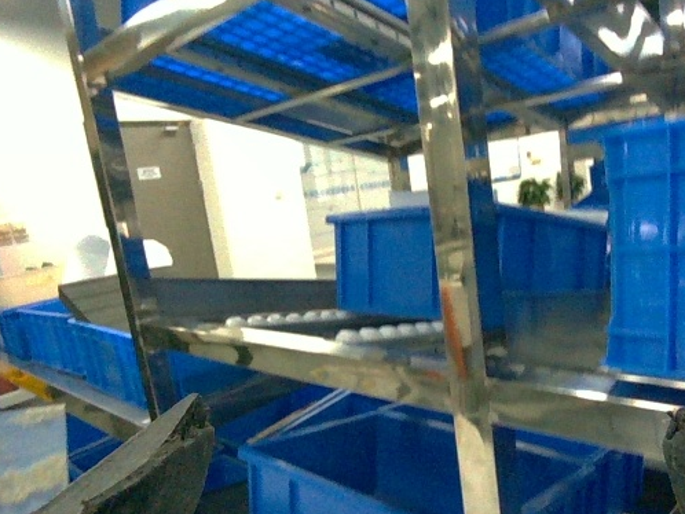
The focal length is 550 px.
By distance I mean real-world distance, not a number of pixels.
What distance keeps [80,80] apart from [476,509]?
2.711 ft

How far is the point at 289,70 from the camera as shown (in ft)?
3.04

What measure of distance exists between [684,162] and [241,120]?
2.833 ft

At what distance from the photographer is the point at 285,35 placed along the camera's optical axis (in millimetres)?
851

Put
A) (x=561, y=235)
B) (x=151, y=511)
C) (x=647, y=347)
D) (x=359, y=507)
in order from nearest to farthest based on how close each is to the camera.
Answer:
1. (x=151, y=511)
2. (x=647, y=347)
3. (x=359, y=507)
4. (x=561, y=235)

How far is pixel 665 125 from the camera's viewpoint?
13.40 inches

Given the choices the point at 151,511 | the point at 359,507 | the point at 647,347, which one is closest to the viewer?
the point at 151,511

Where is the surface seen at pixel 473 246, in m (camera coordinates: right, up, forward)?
(0.097, 0.007, 0.398)

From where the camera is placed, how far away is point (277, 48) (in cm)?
88.0

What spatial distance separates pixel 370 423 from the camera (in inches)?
41.82

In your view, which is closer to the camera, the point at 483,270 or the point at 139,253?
the point at 483,270

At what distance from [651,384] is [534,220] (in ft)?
1.64

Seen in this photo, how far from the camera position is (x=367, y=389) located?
1.783 ft

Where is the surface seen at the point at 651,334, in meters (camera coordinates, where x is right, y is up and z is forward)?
(0.204, -0.051, 0.344)

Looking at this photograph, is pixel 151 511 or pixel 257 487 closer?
pixel 151 511

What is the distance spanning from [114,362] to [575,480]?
83.9 cm

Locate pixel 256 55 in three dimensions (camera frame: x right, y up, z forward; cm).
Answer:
(-13.2, 31.4, 88.9)

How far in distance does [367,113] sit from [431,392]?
29.58 inches

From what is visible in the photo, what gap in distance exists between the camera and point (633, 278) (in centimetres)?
35.7

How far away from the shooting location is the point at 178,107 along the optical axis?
1.01 m

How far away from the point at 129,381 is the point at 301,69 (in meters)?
0.64

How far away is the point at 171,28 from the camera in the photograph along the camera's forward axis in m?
0.71

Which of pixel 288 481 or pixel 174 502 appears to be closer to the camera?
pixel 174 502
